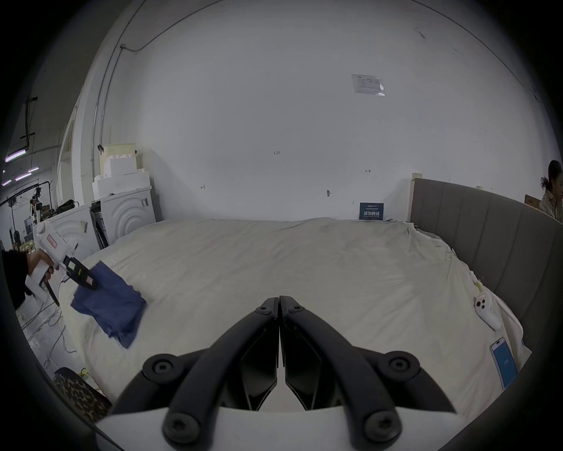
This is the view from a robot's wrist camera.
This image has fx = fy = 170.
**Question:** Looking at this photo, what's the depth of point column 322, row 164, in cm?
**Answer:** Maybe 102.4 cm.

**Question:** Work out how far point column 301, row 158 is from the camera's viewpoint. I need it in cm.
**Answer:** 104.0 cm, roughly.

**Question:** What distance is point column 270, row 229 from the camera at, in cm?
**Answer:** Maybe 93.7 cm.

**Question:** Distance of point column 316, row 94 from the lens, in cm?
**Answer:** Depth: 87.1 cm.

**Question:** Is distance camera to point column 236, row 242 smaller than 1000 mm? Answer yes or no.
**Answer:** Yes

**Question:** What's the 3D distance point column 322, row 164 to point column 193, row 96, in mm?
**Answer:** I get 1250 mm.

